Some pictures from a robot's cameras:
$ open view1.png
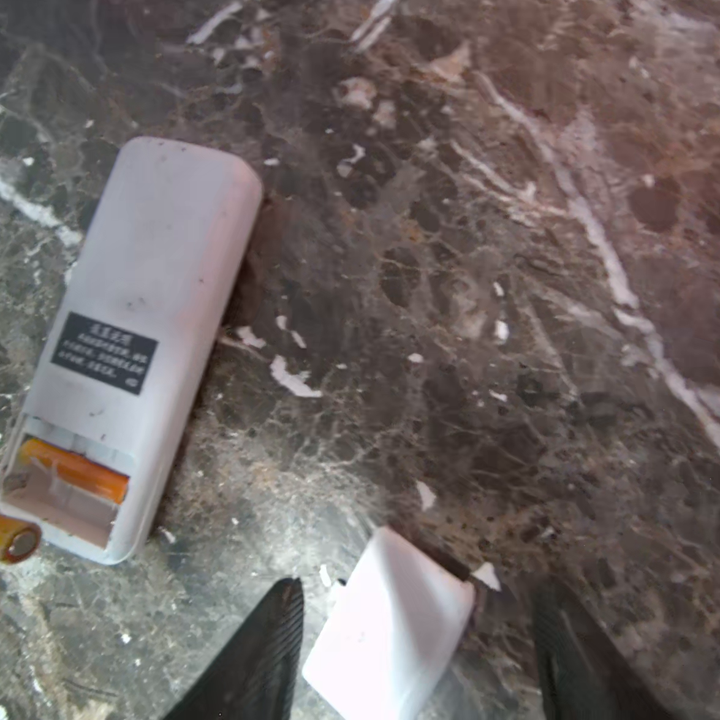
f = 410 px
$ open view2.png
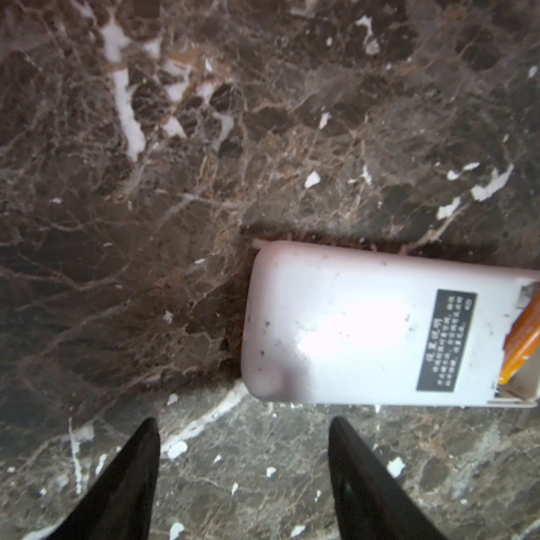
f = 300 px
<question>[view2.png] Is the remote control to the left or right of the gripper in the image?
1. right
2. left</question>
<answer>1. right</answer>
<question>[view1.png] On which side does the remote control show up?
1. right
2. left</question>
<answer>2. left</answer>
